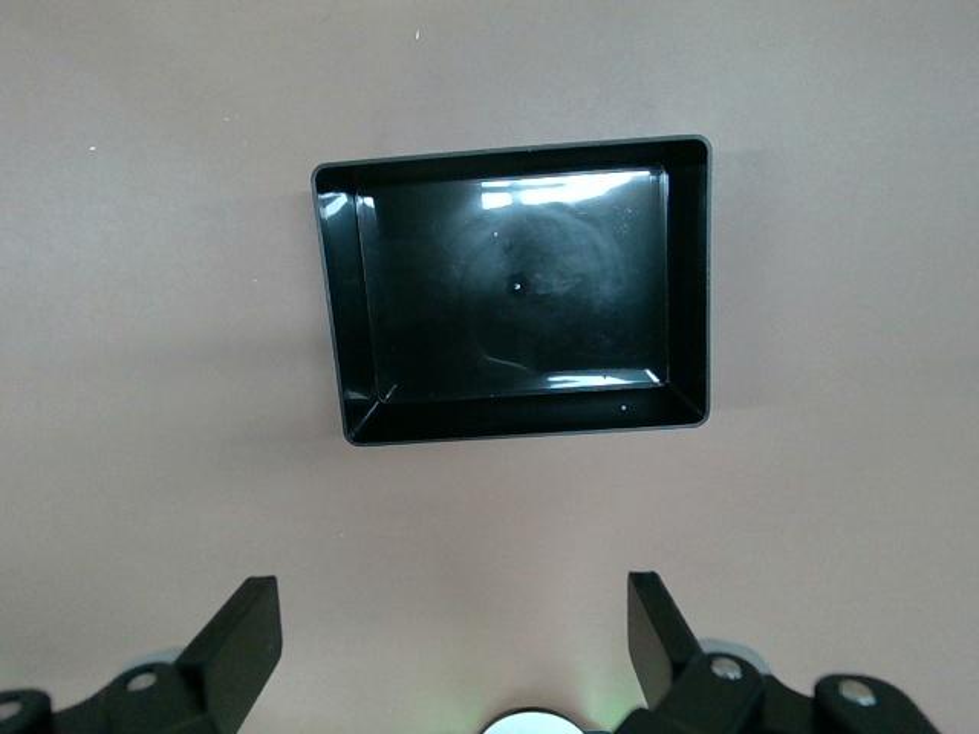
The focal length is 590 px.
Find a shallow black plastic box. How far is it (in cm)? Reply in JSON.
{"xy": [517, 291], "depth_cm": 59.2}
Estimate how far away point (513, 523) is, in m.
0.649
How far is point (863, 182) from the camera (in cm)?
55.4
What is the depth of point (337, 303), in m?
0.524
